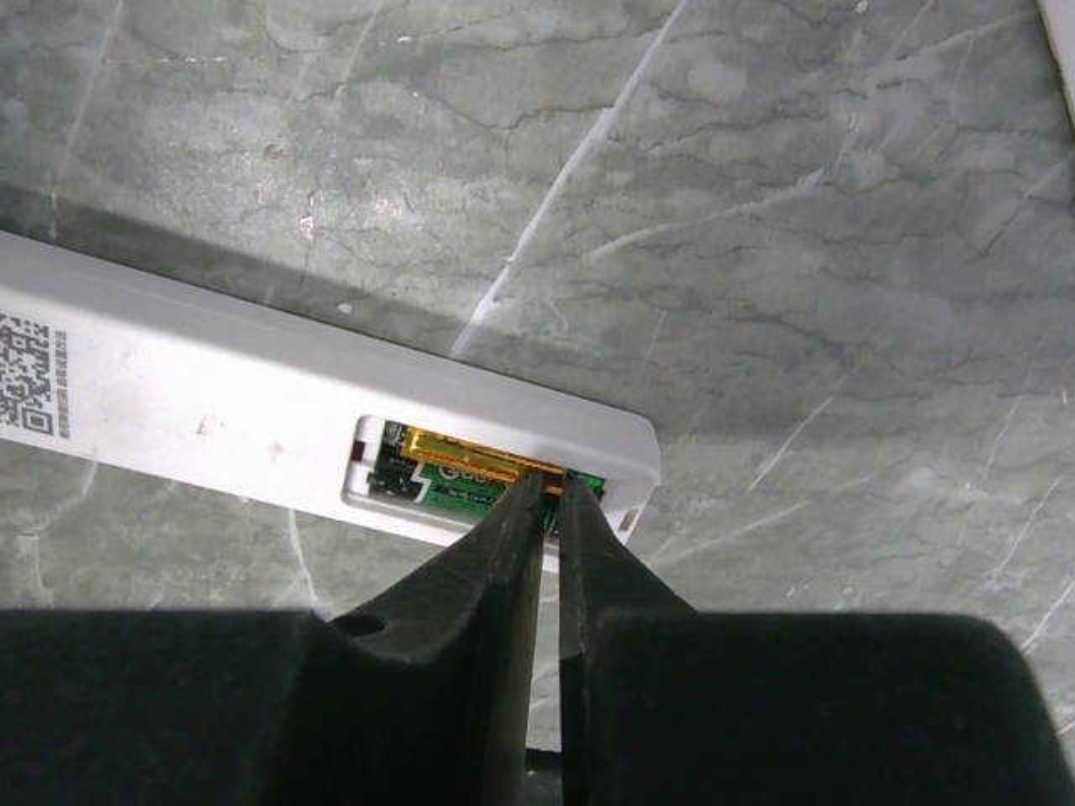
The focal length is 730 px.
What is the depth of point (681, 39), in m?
0.122
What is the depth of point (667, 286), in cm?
14.6
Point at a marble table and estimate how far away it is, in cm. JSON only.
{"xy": [862, 252], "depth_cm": 14.2}
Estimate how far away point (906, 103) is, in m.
0.127
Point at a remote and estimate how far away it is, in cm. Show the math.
Pixel: (188, 403)
Endpoints: (225, 492), (270, 310)
Size in pixels = √((270 - 225)² + (492 - 310)²) = 187 px
Real size ≈ 3.8 cm
Distance = focal length · real size / size in pixels = 730 · 3.8 / 187 = 14.8 cm
